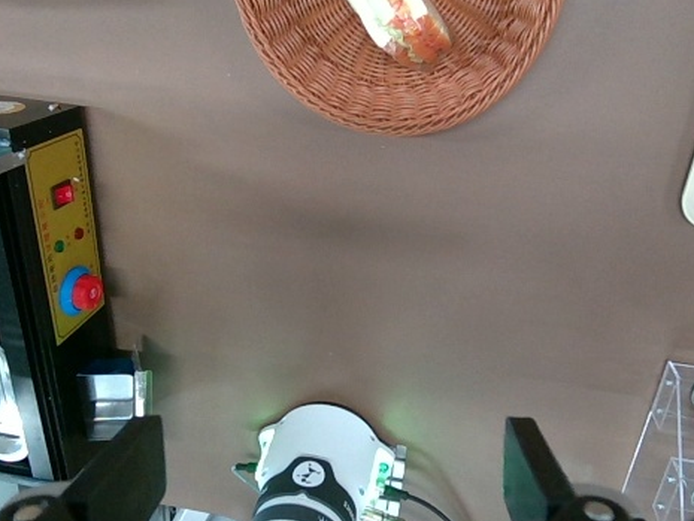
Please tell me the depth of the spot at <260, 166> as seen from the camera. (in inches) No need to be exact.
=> roughly 26 in
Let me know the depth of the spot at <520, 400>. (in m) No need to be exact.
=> roughly 0.72 m
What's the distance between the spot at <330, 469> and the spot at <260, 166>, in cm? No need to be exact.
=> roughly 36 cm
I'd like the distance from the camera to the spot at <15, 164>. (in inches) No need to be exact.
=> roughly 22 in
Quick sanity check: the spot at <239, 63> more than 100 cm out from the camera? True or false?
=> false
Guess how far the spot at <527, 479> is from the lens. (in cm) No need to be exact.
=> roughly 12 cm
